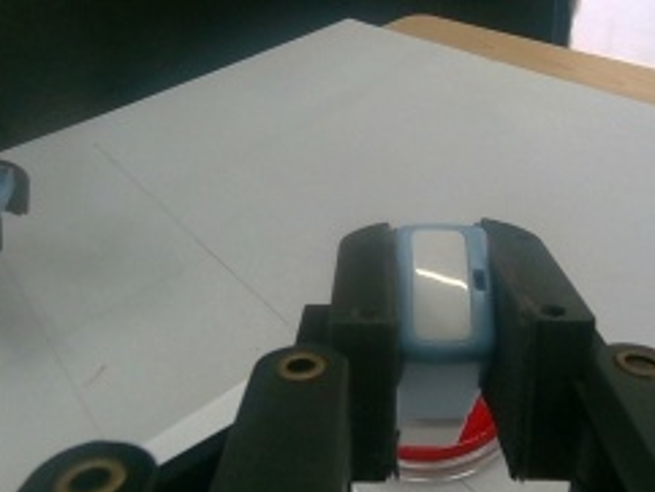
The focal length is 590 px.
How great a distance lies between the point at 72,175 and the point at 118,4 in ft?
2.54

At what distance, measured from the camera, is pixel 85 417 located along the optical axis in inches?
10.41

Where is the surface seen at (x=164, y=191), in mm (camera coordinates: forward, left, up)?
(403, 107, 36)

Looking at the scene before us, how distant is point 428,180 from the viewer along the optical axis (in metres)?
0.36

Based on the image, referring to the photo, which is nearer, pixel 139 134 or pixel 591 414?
pixel 591 414

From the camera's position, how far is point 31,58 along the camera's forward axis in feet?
3.49

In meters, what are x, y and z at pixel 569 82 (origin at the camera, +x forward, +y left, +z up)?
(0.435, -0.186, 0.125)

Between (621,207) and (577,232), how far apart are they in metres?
0.03

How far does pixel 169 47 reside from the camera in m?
1.16

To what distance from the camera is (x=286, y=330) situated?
284mm

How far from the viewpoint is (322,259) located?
0.32m

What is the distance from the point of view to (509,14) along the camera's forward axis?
1.55 metres

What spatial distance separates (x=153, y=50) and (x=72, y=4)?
15.4cm

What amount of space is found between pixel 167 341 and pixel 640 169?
0.922 ft

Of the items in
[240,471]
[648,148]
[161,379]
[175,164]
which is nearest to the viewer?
[240,471]

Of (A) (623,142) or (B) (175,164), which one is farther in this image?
(B) (175,164)

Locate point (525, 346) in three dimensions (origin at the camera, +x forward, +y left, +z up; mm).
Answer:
(71, -25, -12)

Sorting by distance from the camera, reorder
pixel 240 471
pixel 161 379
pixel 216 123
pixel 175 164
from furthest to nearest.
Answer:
pixel 216 123, pixel 175 164, pixel 161 379, pixel 240 471

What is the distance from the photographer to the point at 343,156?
0.40 m

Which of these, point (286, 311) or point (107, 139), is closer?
point (286, 311)

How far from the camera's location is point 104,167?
443mm

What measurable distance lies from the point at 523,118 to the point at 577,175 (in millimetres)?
81

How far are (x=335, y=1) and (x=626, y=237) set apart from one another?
114.8 centimetres
